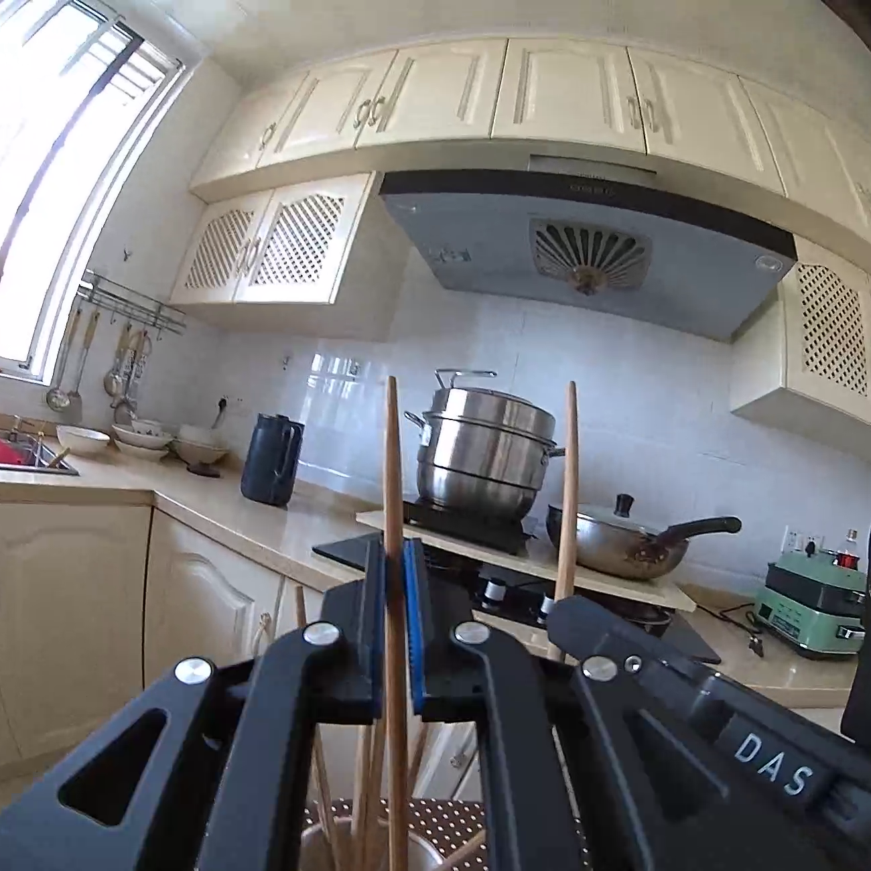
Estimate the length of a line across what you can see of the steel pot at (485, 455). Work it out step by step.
Actual size ≈ 27.3 cm
Edges: (423, 415), (541, 483)
Apparent size = √((541 − 423)² + (483 − 415)²) = 136 px
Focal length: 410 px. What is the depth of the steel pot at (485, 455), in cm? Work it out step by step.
Depth = focal length × actual size / apparent size = 410 × 27.3 / 136 = 82.3 cm
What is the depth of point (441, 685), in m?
0.067
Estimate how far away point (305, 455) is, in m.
1.376
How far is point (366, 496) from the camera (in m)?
1.268
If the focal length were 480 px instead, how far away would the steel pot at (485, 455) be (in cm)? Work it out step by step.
Depth = focal length × actual size / apparent size = 480 × 27.3 / 136 = 96.4 cm
